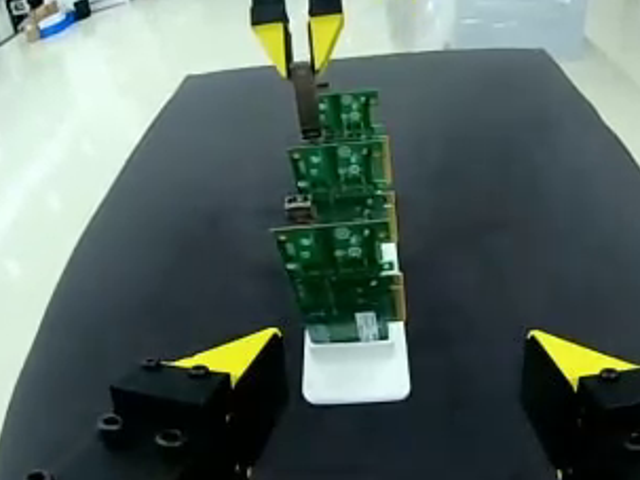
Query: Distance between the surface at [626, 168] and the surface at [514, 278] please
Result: 237 millimetres
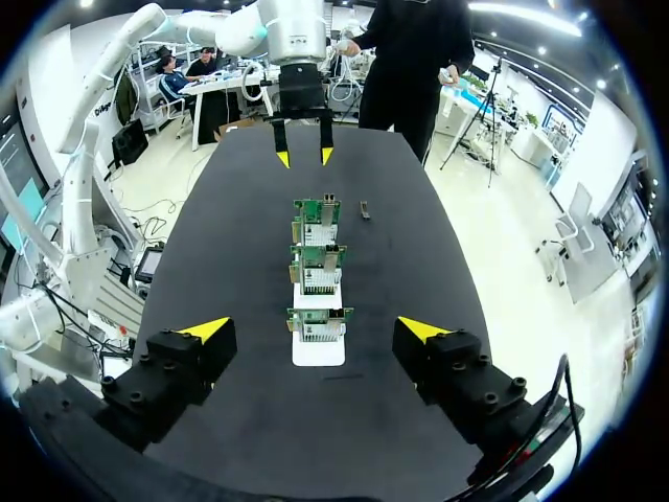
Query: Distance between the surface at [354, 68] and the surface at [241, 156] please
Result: 5620 millimetres
